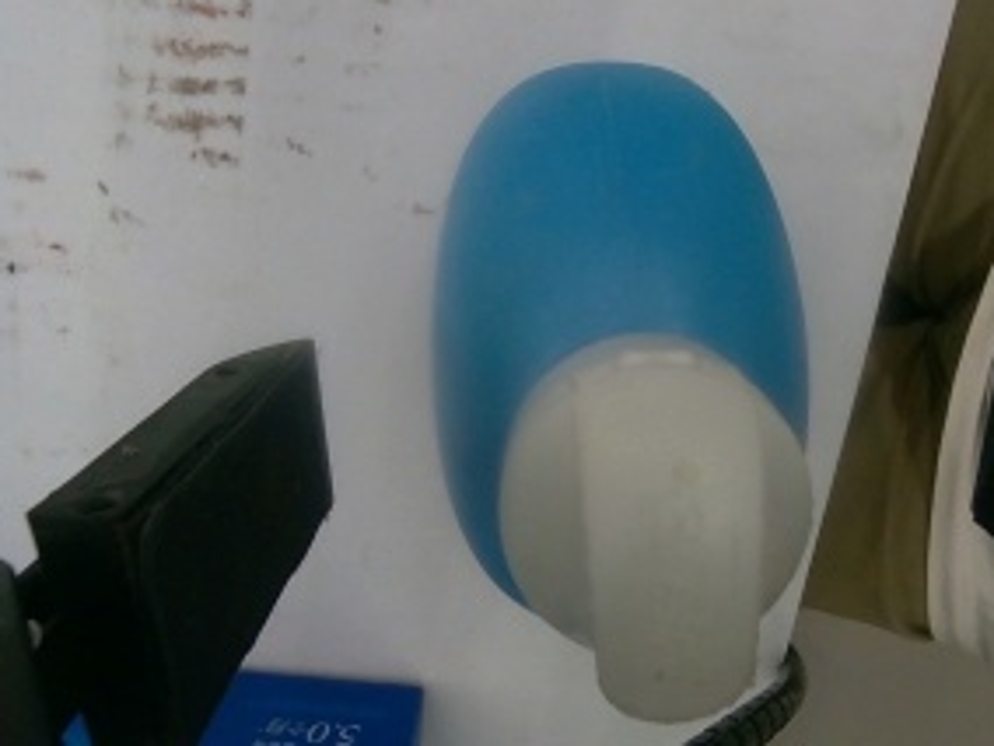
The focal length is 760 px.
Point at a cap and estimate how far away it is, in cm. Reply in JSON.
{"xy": [656, 520], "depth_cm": 7.2}
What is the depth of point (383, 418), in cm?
27.7
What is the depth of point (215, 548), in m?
0.072
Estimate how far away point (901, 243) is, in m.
0.420
